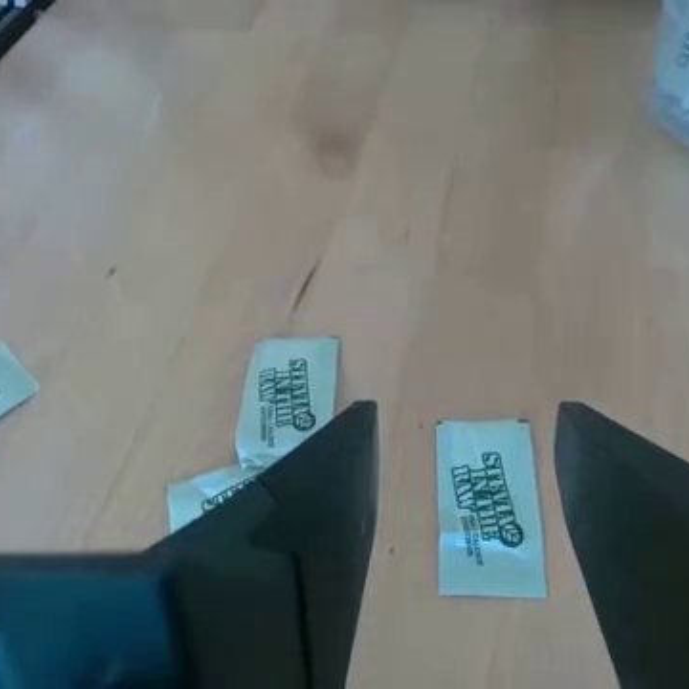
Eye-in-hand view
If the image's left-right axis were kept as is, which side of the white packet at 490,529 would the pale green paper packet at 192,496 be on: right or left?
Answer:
Left.
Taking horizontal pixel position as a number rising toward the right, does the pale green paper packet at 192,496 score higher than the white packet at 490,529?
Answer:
No.
